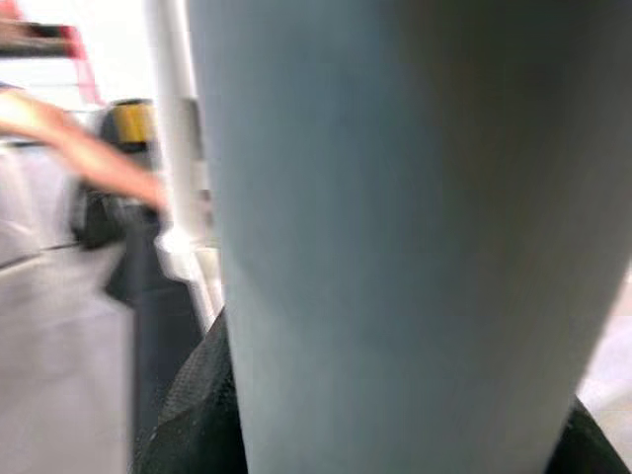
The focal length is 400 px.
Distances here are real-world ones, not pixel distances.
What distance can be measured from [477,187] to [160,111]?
323 millimetres

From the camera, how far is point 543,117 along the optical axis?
0.136ft

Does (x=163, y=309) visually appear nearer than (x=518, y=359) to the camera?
No

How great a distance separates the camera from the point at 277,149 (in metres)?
0.047

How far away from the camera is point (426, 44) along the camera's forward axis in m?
0.039

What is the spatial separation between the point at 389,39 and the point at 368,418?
0.050 m

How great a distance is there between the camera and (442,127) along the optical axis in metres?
0.041

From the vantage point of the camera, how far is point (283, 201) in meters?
0.049

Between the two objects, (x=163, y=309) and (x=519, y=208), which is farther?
(x=163, y=309)

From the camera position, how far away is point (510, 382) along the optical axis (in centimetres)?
5.6

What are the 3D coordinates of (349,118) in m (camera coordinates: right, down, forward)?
(0.004, -0.012, 0.043)

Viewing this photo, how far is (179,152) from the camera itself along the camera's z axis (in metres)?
0.340

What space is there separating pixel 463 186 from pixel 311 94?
1.9 cm

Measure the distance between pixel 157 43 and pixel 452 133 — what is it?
32.3 cm

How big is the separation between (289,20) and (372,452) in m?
0.060

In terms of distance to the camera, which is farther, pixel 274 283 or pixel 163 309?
pixel 163 309

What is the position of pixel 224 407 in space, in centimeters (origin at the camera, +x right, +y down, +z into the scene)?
(-1.5, 2.8, 6.4)

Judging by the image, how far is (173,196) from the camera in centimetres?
35.1

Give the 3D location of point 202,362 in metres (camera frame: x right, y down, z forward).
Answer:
(-0.019, 0.022, 0.068)

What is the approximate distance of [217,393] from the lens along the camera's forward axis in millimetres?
65

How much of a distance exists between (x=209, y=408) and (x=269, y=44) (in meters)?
0.053
